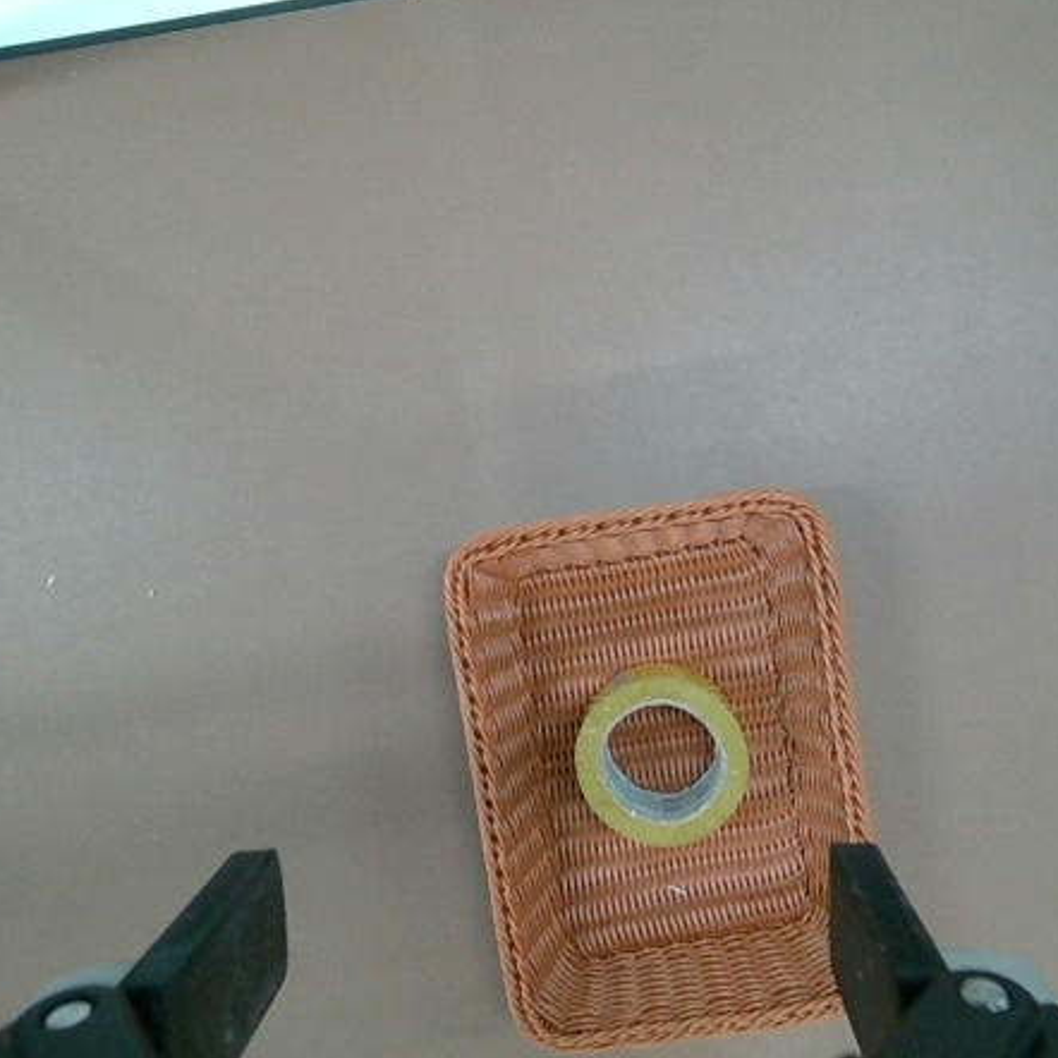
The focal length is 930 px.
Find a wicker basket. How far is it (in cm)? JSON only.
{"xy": [637, 941], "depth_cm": 63.8}
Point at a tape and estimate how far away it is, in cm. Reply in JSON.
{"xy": [652, 819], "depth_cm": 60.3}
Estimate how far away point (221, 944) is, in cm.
12.5
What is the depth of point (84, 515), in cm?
63.8
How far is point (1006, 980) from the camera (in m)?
0.10
